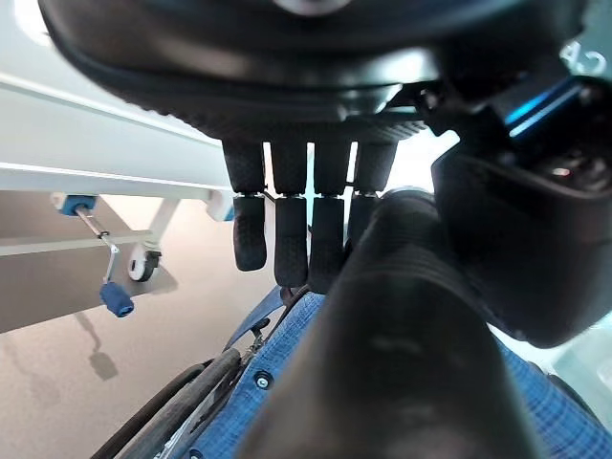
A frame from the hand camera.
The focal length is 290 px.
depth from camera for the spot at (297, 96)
5.8 centimetres

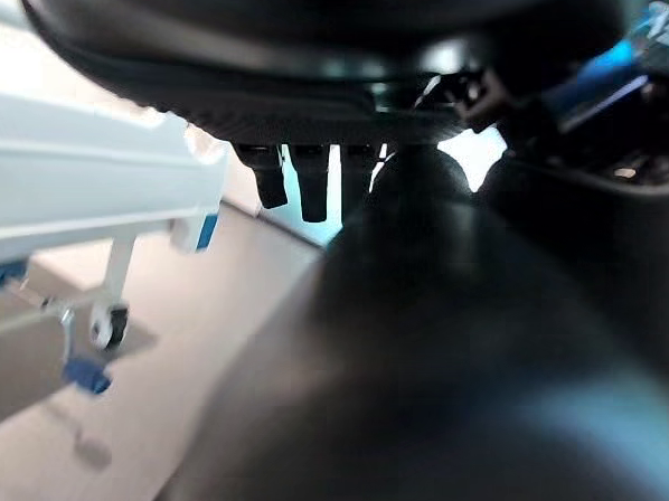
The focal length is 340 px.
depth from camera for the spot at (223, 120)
7.0 centimetres

